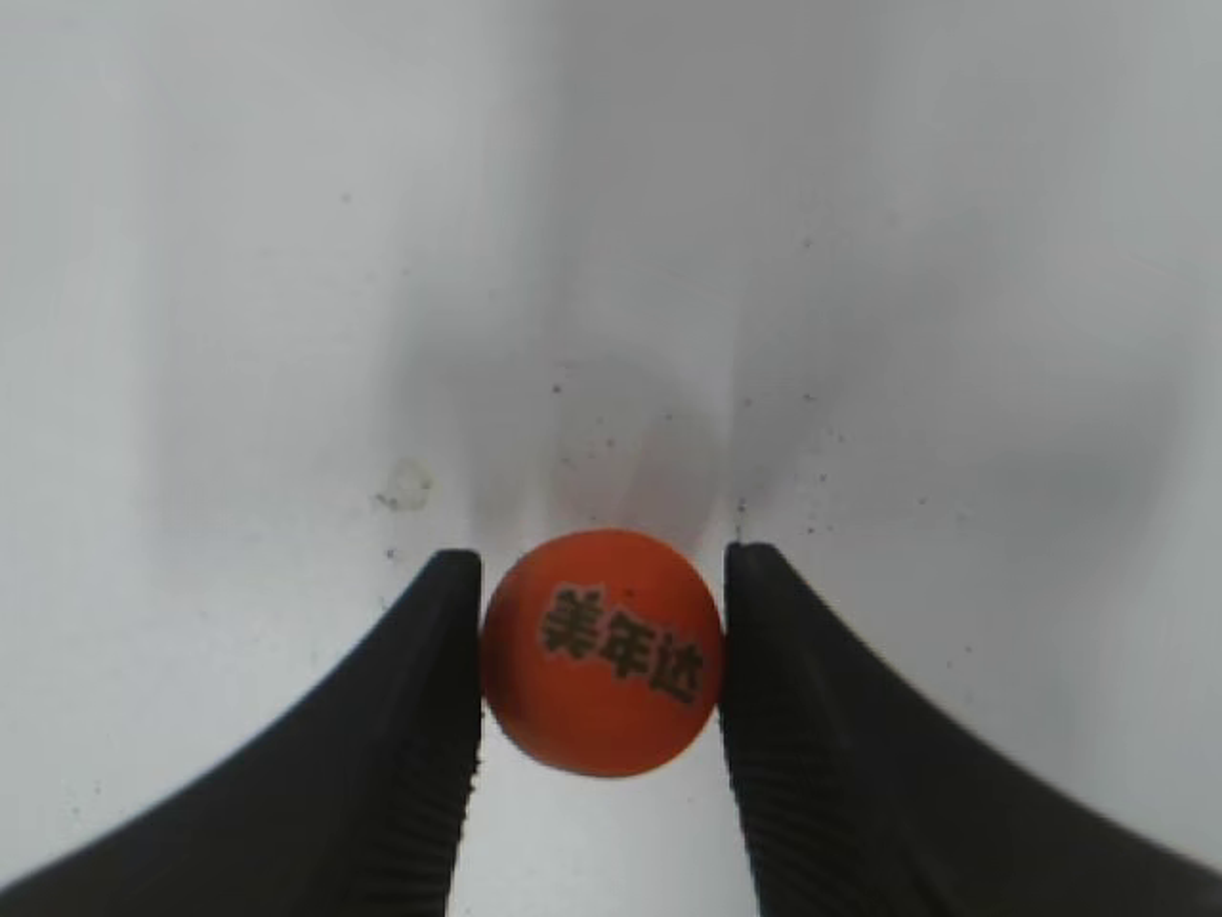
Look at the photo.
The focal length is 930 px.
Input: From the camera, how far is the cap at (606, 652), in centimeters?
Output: about 10.4 cm
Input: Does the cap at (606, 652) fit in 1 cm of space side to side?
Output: no
